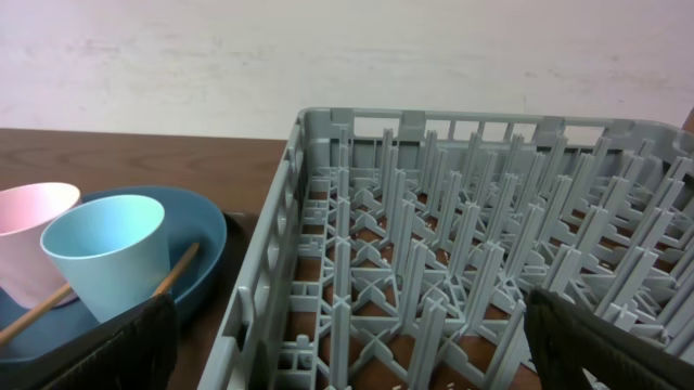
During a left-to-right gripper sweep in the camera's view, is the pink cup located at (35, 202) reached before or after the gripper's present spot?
before
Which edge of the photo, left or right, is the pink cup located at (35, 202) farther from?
right
